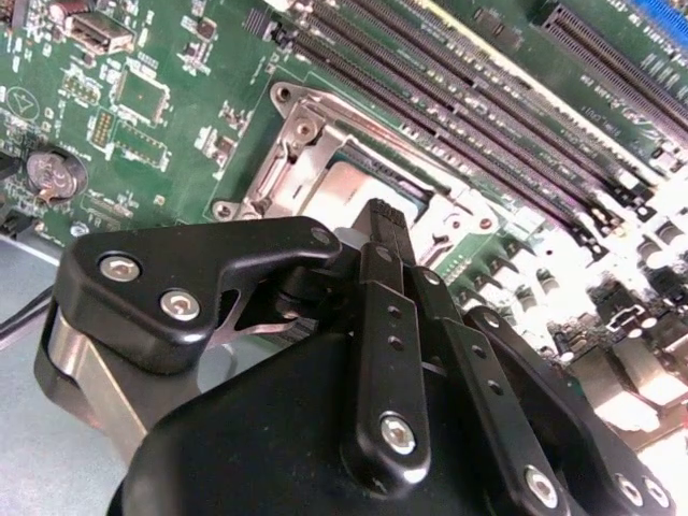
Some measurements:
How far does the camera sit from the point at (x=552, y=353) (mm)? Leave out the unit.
210
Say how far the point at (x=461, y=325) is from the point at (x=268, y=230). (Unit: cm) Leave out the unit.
5.3
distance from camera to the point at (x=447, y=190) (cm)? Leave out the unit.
16.6
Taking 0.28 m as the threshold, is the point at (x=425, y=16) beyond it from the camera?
No
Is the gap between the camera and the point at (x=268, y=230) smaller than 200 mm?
Yes
